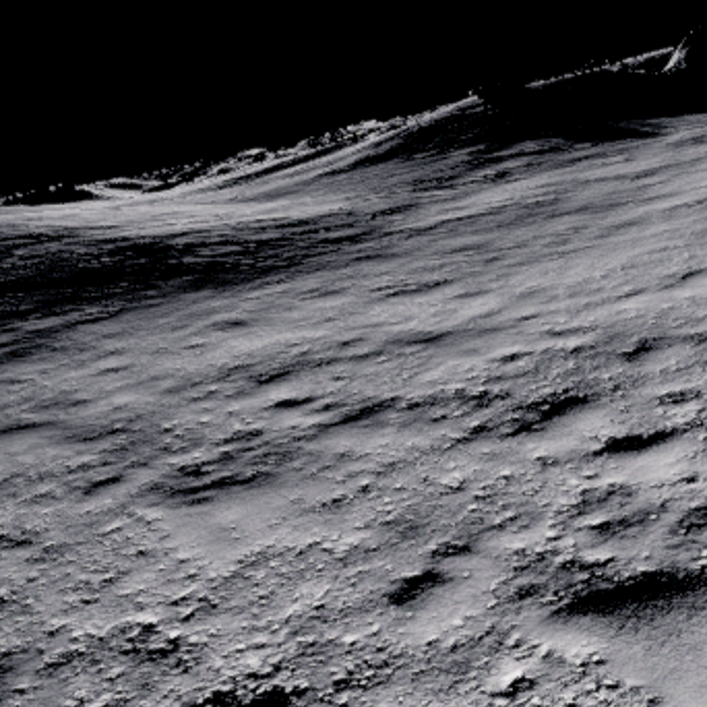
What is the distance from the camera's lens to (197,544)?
17.6ft

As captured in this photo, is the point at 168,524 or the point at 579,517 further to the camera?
the point at 168,524

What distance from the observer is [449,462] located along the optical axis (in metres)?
5.73

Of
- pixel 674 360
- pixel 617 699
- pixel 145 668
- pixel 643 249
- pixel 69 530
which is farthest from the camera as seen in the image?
pixel 643 249

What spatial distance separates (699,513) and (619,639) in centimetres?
129

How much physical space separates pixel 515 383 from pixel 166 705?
4.74 metres

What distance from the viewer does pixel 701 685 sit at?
287 cm

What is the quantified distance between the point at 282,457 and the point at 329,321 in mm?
4614

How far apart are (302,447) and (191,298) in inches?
335

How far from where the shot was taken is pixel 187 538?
552cm

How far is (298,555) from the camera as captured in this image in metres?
4.88

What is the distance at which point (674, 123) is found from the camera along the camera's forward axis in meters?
25.7

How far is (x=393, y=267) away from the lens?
13618 mm

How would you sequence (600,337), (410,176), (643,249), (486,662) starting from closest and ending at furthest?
(486,662), (600,337), (643,249), (410,176)

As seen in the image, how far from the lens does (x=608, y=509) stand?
448 cm

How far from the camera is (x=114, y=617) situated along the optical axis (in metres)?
4.66

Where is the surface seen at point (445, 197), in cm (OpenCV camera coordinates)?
(285, -462, 2095)

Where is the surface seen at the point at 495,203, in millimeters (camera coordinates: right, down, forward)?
(3825, -3885, 18275)

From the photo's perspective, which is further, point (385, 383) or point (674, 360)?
point (385, 383)

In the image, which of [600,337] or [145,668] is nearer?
[145,668]

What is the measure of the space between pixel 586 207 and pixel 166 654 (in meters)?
14.0

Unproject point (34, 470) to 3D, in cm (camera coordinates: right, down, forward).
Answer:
(-367, 138, 767)

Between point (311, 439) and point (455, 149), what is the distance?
2506 centimetres
